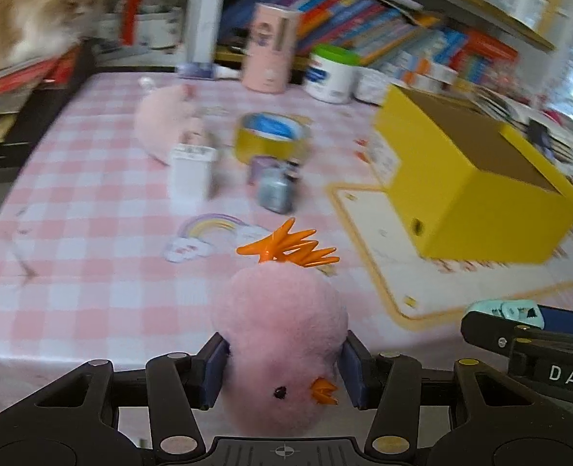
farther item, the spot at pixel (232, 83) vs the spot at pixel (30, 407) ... spot at pixel (232, 83)
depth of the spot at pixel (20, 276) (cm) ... 23
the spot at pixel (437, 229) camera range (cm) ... 34
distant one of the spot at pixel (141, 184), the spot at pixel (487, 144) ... spot at pixel (487, 144)
